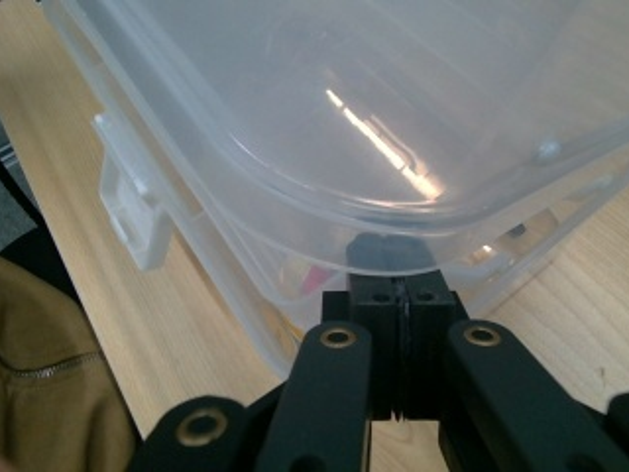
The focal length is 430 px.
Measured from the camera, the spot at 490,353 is 6.5 cm away.
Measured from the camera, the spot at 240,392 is 24.6 cm away.
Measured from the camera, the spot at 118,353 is 27.3 cm away.
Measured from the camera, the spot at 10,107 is 40.1 cm away.
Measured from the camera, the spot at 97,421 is 29.5 cm away.
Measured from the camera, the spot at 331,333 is 7.4 cm away.
